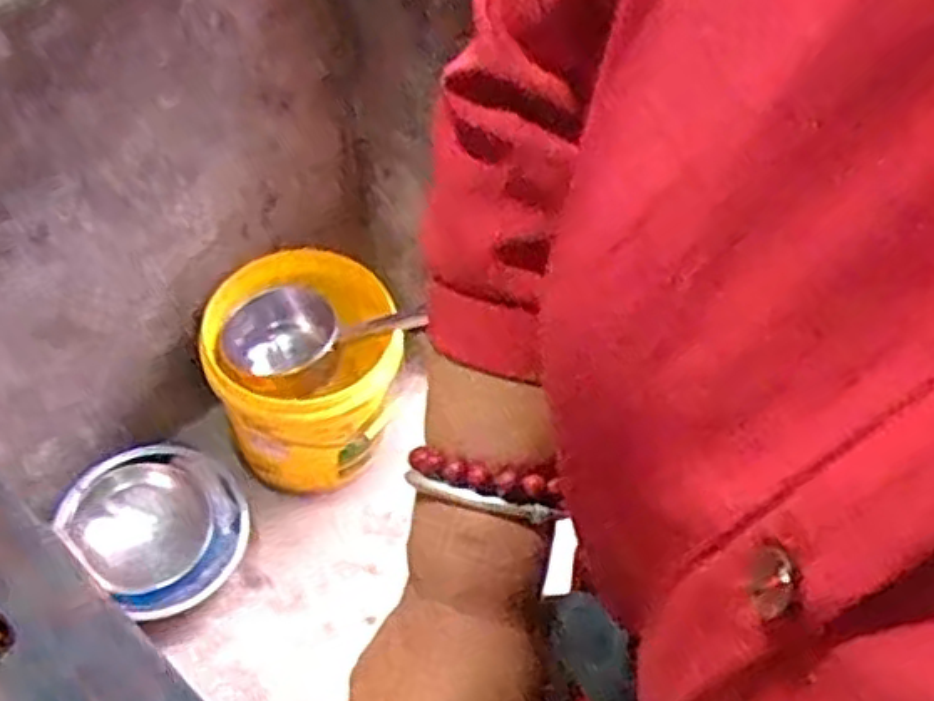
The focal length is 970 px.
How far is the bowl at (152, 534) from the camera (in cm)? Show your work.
Edges: (89, 469), (215, 594)
Actual size ~ 24.7 cm
Apparent size = sqrt((215 - 89)**2 + (594 - 469)**2) = 177 px
Distance from the camera = focal length * actual size / apparent size = 970 * 24.7 / 177 = 135.4 cm
